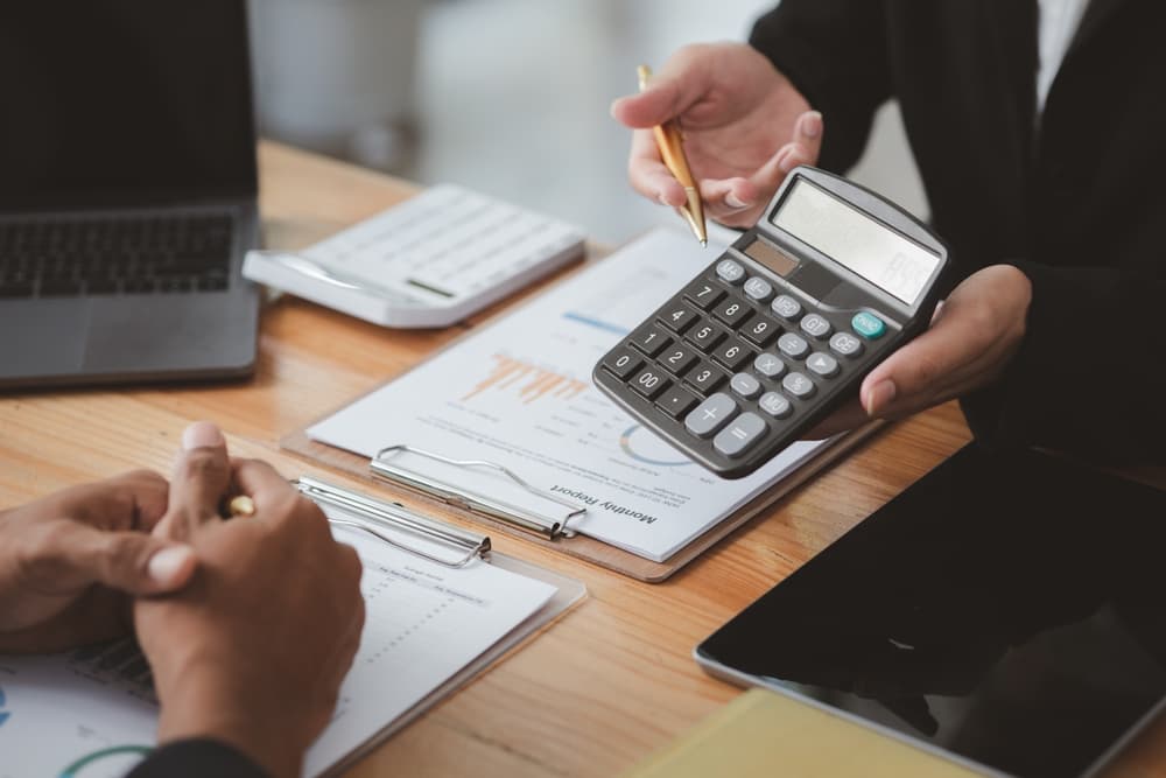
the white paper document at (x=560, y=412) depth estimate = 1.040 metres
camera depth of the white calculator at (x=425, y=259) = 1.194 metres
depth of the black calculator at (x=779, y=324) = 0.957 metres
